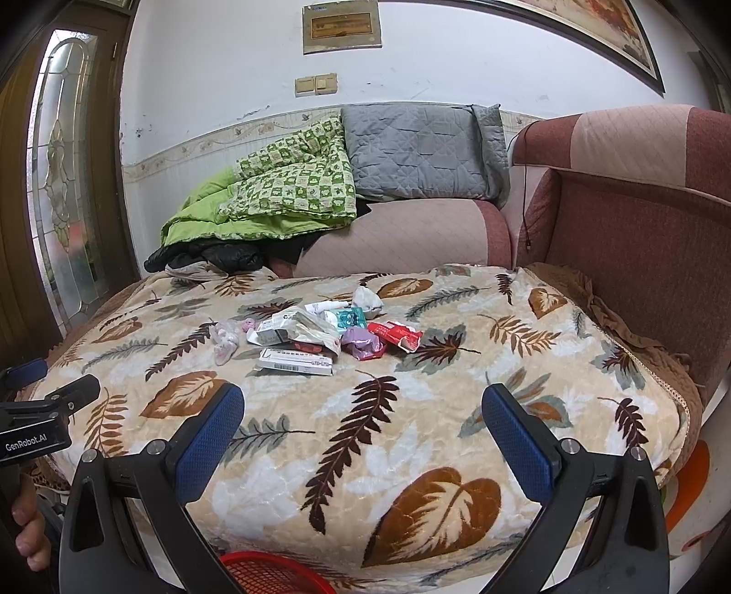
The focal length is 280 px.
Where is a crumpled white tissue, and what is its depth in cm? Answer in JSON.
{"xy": [367, 299], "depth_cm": 55.5}
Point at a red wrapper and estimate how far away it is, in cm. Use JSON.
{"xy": [394, 334], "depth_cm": 44.8}
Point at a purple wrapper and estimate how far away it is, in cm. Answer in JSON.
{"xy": [360, 343], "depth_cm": 44.7}
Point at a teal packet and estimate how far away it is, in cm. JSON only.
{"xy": [348, 317], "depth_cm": 51.7}
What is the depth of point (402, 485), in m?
0.240
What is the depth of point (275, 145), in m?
0.893
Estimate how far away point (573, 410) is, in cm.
27.6
